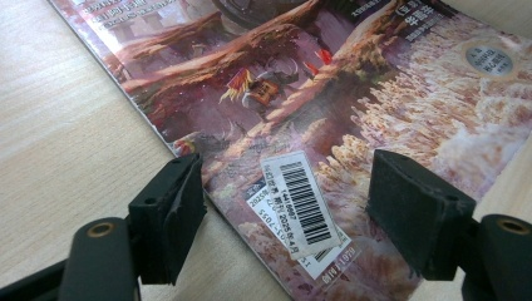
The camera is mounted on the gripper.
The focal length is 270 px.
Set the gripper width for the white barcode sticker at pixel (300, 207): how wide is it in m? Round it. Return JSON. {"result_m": 0.02}
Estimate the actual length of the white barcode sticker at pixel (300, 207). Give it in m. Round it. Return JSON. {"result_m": 0.04}
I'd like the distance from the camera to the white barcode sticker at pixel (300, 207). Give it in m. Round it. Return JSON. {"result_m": 0.11}
